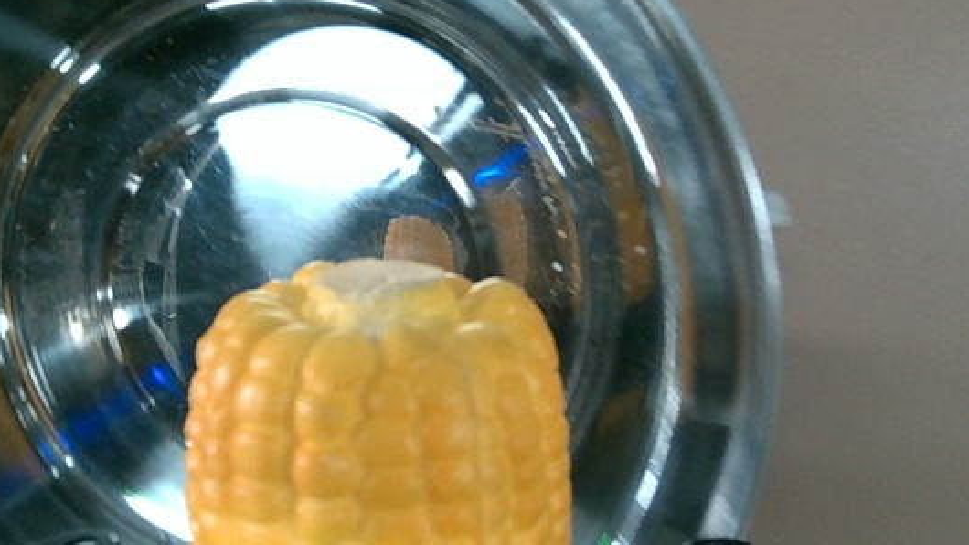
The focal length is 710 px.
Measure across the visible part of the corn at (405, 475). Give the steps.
Real size ≈ 4.6 cm
Edge pixels: (189, 475), (567, 475)
Size in the image = 567 - 189 = 378 px
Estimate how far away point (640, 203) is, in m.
0.162
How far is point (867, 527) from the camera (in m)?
0.291
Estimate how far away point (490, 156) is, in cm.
22.1
